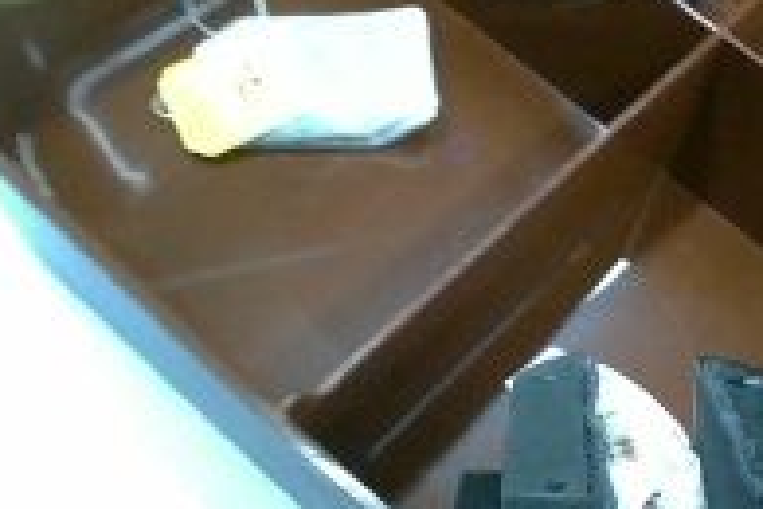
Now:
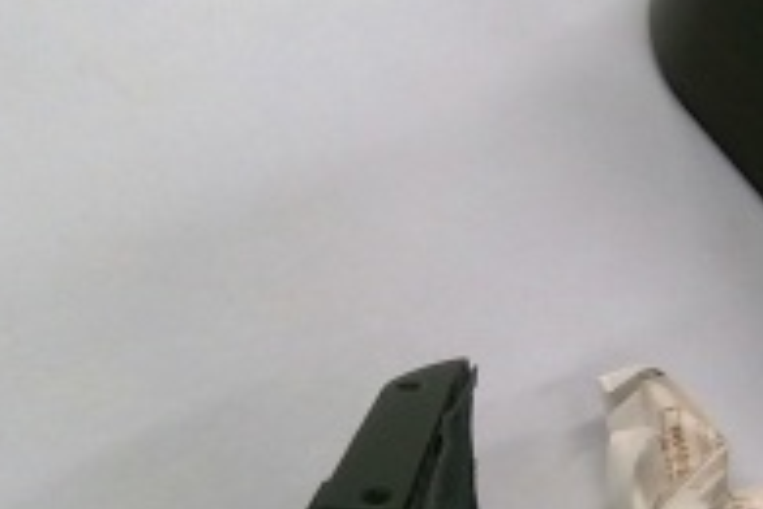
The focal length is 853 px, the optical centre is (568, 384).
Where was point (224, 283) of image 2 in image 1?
out of view
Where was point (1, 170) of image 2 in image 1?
out of view
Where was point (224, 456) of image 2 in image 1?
out of view
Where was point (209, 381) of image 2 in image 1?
out of view
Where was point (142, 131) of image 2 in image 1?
out of view
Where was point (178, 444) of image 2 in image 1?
out of view
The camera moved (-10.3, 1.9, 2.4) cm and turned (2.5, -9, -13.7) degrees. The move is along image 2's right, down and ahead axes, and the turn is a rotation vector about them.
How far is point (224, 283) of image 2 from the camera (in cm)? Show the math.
Match in image 1: out of view, so can't triangulate
Estimated depth ≈ 15.9 cm
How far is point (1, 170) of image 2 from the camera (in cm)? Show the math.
Match in image 1: out of view, so can't triangulate
Estimated depth ≈ 16.3 cm
